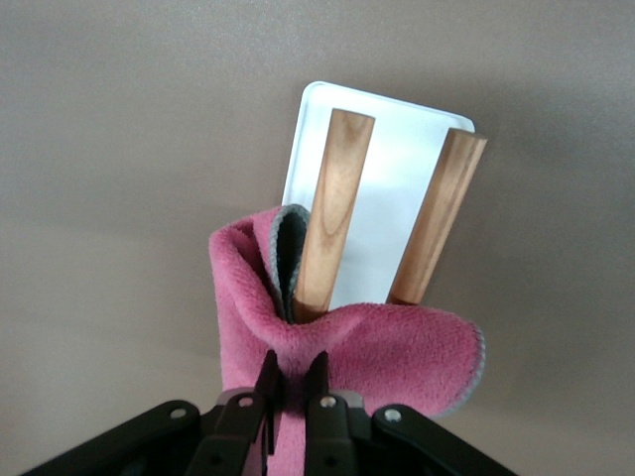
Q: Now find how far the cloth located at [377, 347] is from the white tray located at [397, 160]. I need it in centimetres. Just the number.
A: 13.1
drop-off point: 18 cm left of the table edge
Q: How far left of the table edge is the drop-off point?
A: The drop-off point is 18 cm left of the table edge.
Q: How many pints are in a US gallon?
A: There are 8 US pints in a US gallon.
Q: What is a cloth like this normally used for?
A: It is normally used for wiping and drying surfaces.
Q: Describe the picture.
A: A black gripper is at a pink fuzzy cloth, next to two wooden pieces and a white rounded panel on a plain greyish-beige surface.
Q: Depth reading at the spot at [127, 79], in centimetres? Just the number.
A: 24.6
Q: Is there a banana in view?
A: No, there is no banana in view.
